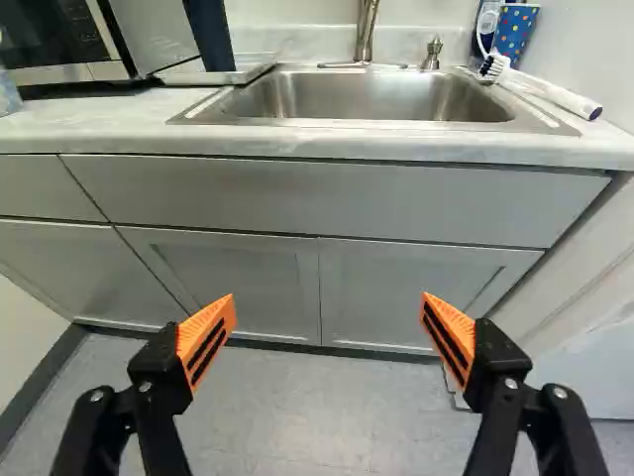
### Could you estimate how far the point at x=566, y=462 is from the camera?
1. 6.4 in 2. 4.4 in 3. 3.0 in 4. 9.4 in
3

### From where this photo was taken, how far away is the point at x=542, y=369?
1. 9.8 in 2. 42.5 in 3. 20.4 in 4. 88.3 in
3

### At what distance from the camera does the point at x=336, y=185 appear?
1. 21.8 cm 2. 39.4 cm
2

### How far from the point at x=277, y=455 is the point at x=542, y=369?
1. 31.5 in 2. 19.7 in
1

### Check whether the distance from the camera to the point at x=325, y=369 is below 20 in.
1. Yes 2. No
2

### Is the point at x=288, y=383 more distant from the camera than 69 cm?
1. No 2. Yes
2

